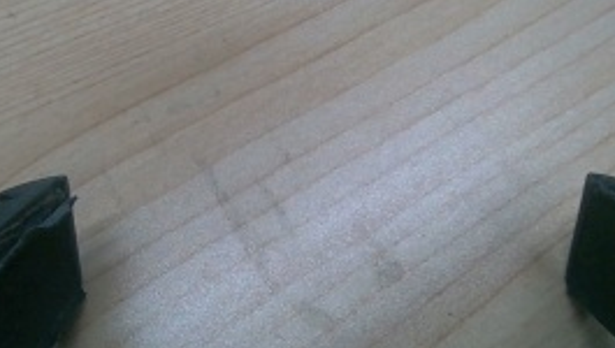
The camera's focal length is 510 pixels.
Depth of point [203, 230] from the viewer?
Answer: Roughly 101 mm
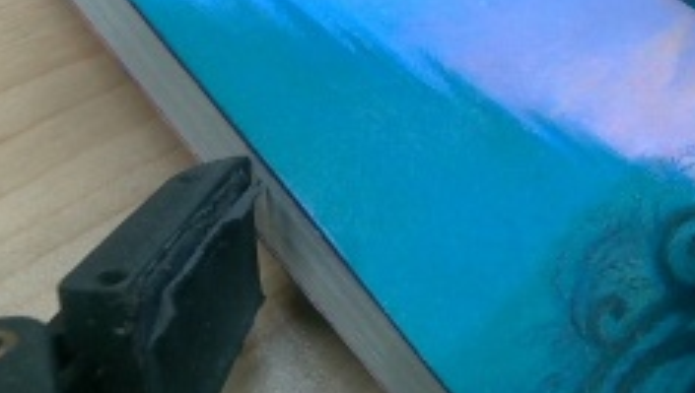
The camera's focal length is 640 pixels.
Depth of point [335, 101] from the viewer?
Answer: Roughly 93 mm
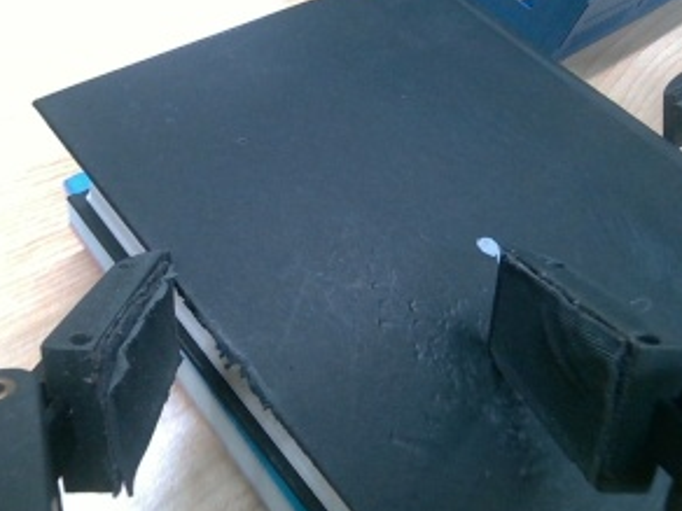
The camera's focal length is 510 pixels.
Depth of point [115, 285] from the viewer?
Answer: Roughly 77 mm
